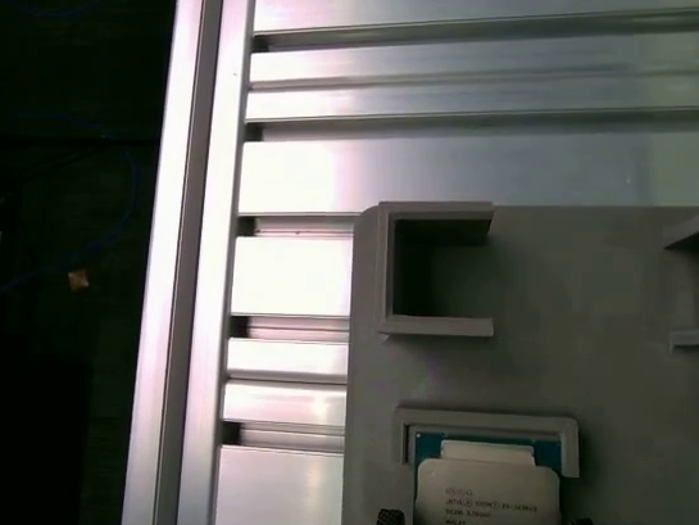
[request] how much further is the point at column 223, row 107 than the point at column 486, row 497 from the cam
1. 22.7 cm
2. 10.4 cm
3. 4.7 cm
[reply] 3
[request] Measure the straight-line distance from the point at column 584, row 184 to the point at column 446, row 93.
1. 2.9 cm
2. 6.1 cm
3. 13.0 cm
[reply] 2
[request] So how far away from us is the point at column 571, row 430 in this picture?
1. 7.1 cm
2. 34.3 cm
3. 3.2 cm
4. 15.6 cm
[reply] 4
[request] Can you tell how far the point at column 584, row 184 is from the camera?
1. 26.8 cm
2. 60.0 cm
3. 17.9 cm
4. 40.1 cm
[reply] 3
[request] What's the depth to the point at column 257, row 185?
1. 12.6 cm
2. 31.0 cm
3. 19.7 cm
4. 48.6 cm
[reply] 3
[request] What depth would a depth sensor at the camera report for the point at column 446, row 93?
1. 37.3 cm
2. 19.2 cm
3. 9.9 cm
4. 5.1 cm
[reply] 2
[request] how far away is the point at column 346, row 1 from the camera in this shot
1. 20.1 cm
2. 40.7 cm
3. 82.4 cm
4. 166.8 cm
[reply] 1
